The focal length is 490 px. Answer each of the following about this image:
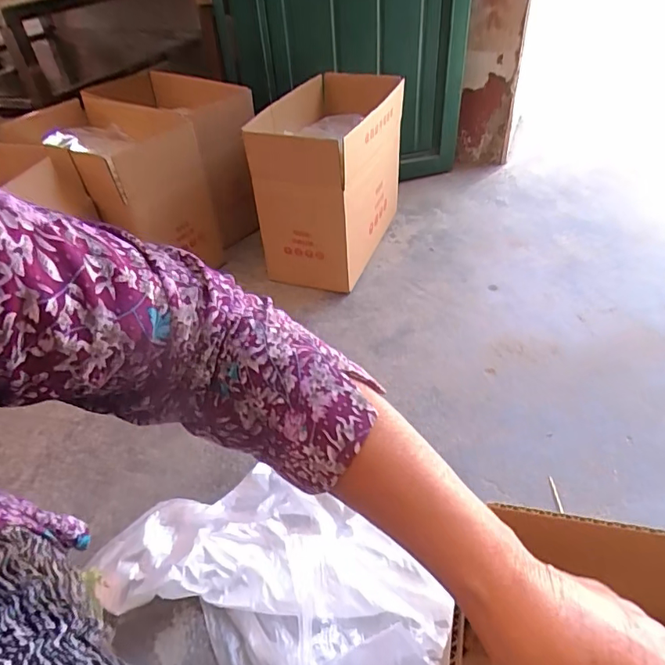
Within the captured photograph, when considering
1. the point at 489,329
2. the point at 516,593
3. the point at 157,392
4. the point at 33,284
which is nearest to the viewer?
the point at 33,284

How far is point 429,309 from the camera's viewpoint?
40.38 inches

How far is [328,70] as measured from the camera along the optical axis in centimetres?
129.1

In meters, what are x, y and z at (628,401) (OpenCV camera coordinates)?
(0.479, 0.112, 0.797)

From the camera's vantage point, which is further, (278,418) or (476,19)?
(476,19)

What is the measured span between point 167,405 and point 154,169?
96.0 cm

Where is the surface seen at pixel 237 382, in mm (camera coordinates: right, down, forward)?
(-53, 28, 273)

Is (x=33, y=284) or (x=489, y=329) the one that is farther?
(x=489, y=329)

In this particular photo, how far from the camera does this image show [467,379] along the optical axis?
851mm

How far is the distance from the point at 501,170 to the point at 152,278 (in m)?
1.497

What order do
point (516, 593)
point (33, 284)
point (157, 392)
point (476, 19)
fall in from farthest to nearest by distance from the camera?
point (476, 19) > point (157, 392) > point (516, 593) > point (33, 284)

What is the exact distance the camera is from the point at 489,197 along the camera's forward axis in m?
1.396

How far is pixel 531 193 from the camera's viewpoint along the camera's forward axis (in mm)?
1396

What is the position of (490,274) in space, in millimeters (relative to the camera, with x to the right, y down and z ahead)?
(356, -131, 1105)

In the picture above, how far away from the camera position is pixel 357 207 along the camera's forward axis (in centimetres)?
100.4

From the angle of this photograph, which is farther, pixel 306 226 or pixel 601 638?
pixel 306 226

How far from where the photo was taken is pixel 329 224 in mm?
984

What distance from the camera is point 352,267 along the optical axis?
104.5 cm

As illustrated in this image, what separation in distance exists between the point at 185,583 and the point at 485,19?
5.287ft

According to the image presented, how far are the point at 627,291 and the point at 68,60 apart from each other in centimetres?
238.2

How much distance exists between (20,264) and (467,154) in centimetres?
165.9

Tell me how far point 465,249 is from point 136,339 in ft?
3.497

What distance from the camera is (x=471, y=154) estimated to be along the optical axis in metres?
1.649
